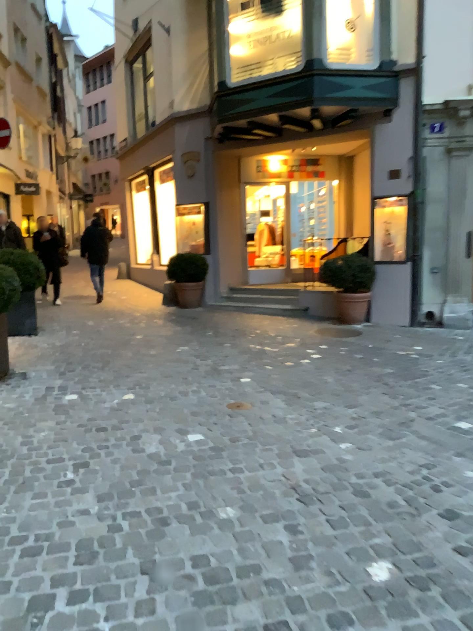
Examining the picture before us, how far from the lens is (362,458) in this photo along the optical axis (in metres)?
3.08

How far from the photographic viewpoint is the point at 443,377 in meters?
4.79

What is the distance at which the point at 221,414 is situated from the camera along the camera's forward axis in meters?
3.88

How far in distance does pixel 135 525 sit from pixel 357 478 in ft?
3.94

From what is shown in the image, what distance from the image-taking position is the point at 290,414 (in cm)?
388

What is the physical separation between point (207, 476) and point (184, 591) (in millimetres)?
940

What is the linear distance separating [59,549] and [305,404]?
233 cm

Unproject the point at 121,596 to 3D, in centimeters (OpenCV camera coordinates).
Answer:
(-42, 104, 190)

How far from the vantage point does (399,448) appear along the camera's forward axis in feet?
10.6

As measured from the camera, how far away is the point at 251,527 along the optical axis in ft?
7.72

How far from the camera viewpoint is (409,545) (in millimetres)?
2221

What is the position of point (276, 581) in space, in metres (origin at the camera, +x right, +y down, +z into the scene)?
(0.15, 1.03, 1.98)

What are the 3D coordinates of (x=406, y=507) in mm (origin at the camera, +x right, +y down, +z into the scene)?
(820, 955, 2521)

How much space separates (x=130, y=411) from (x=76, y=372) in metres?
1.32

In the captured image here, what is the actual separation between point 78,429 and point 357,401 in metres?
2.11

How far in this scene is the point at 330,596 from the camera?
6.21 feet

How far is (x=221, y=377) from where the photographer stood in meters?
4.89
